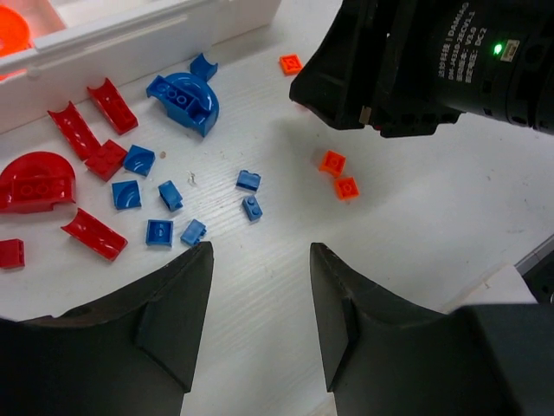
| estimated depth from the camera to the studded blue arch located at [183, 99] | 0.24m. |
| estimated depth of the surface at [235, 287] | 0.23m. |
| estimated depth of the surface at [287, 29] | 0.31m. |
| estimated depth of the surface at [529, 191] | 0.32m. |
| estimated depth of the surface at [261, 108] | 0.28m. |
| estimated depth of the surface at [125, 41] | 0.21m. |
